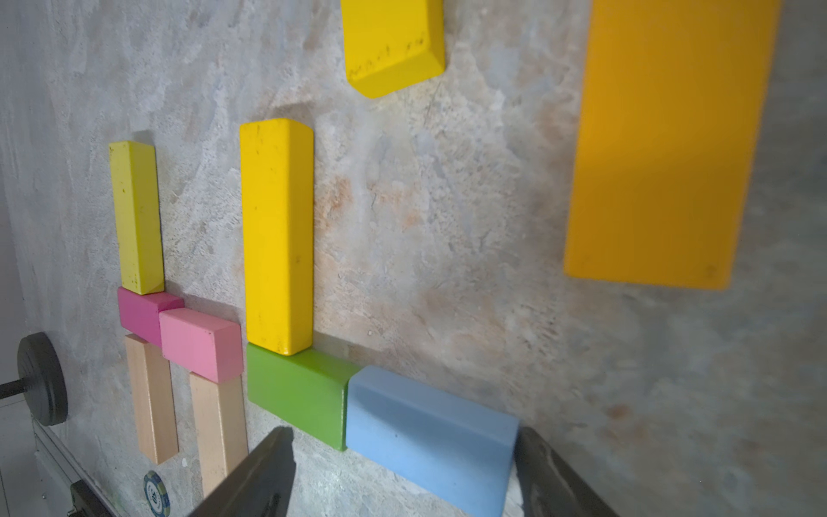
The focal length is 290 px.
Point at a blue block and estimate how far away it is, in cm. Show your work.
Position in the image: (434, 437)
Edge pixels: (347, 412), (509, 472)
Span in pixels = sqrt((509 - 347)^2 + (472 - 412)^2) = 173 px
True span: about 6.1 cm
Distance from the camera = focal length * true span / span in pixels = 290 * 6.1 / 173 = 10.2 cm
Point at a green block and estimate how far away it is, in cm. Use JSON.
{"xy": [297, 384], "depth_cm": 12.8}
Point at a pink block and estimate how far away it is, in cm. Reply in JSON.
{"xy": [202, 340], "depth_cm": 16.2}
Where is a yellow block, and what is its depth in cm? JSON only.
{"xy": [679, 58], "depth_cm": 6.1}
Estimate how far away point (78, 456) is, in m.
0.38
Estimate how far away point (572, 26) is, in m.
0.08
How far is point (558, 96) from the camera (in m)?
0.08
